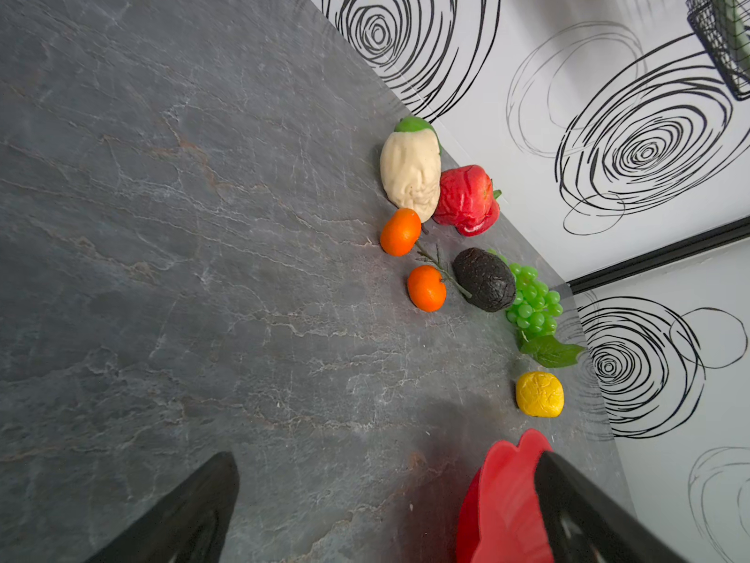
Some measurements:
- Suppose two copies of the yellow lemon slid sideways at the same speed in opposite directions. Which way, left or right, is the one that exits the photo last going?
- Left
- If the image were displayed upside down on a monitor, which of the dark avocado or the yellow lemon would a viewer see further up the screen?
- The yellow lemon
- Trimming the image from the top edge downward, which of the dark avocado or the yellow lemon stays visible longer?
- The yellow lemon
